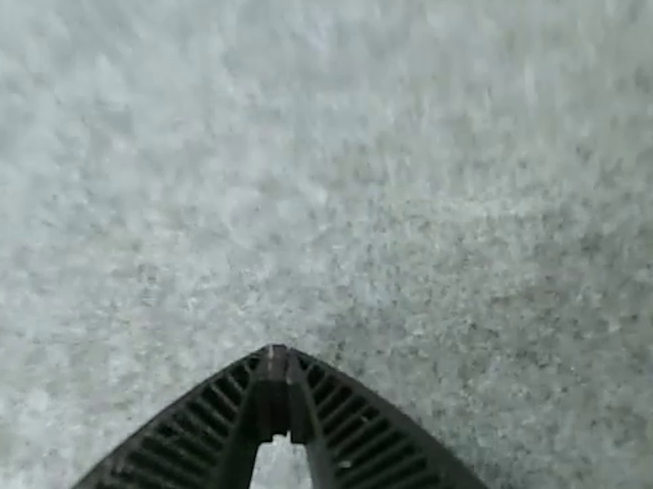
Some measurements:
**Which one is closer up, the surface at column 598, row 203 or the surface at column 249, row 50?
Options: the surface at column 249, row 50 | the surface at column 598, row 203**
the surface at column 598, row 203

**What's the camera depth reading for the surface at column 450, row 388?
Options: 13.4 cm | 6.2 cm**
13.4 cm

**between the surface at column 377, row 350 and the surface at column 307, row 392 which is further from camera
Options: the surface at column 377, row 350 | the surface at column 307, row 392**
the surface at column 377, row 350

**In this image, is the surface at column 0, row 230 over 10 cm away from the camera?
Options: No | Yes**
Yes

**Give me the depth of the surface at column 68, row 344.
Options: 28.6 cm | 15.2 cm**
15.2 cm

